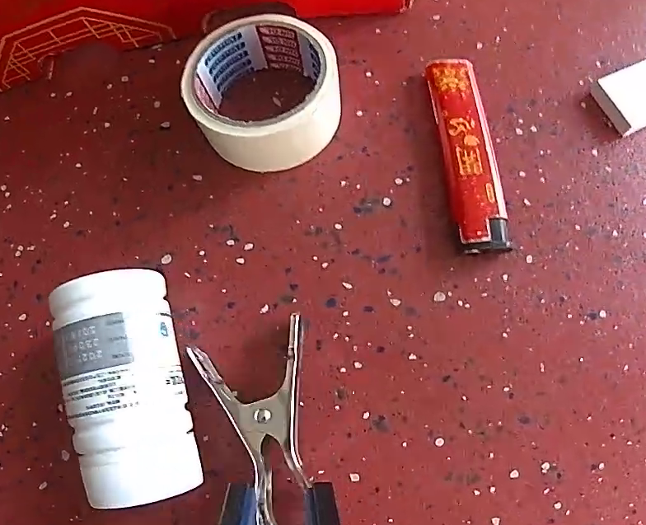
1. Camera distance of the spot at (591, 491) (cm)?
15.1 centimetres
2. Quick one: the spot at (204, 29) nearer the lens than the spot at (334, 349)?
nope
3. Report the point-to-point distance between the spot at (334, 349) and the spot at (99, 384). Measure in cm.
7.7 centimetres
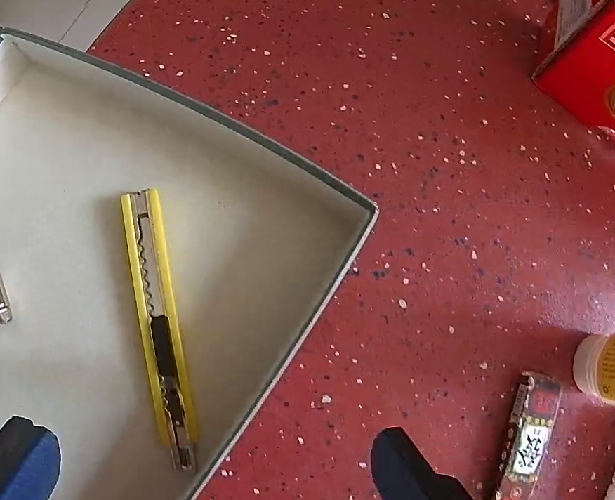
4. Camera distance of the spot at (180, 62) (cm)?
20.1 centimetres
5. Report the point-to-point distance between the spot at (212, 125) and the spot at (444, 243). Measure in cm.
11.4 centimetres
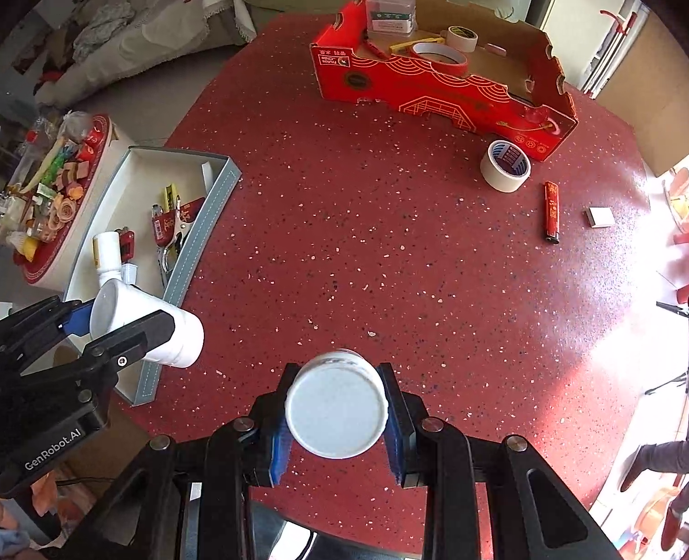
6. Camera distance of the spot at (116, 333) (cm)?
10.0 centimetres
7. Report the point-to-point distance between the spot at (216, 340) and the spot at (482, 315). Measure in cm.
26.0 centimetres
